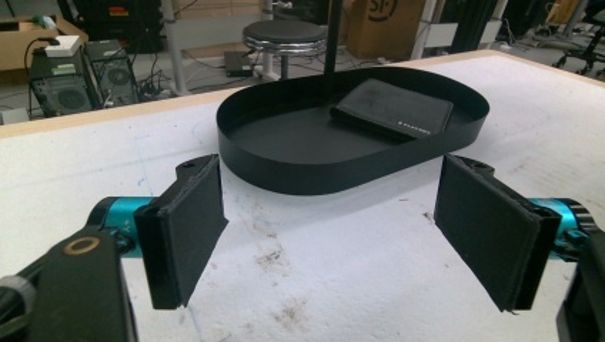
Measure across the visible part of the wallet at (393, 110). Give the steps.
True span ≈ 10.8 cm
Opposite edges: (345, 96), (444, 125)
Apparent span = √((444 − 345)² + (125 − 96)²) = 103 px
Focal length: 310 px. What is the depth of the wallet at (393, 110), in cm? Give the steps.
Depth = focal length × true span ÷ apparent span = 310 × 10.8 ÷ 103 = 32.5 cm
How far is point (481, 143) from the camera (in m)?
0.322
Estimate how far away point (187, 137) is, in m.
0.299
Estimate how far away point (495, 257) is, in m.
0.079
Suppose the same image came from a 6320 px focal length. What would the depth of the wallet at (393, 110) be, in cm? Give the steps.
Depth = focal length × true span ÷ apparent span = 6320 × 10.8 ÷ 103 = 662.7 cm
